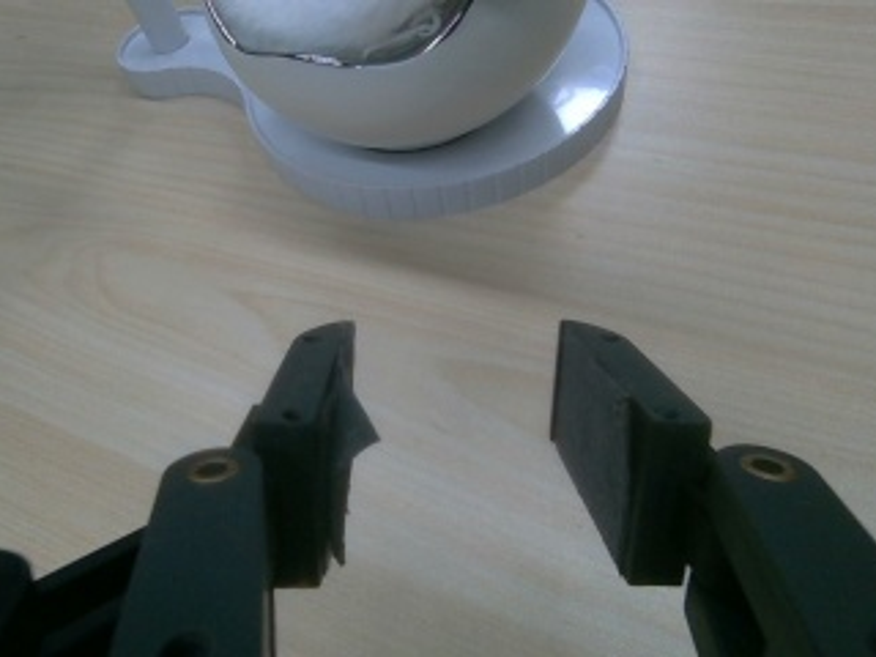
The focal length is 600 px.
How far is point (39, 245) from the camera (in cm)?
25.8
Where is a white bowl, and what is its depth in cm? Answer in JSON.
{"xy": [409, 102], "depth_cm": 18.3}
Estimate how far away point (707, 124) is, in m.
0.231
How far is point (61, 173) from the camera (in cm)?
28.3
